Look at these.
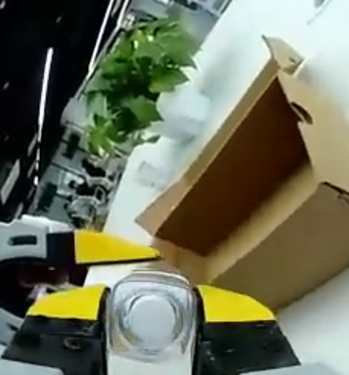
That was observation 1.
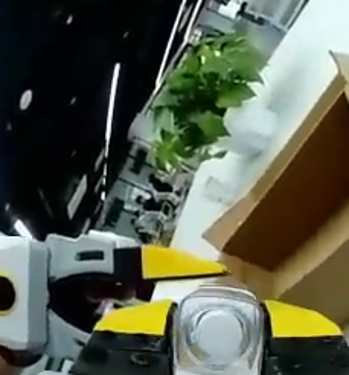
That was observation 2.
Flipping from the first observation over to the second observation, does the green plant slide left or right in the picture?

right

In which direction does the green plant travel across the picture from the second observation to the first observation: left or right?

left

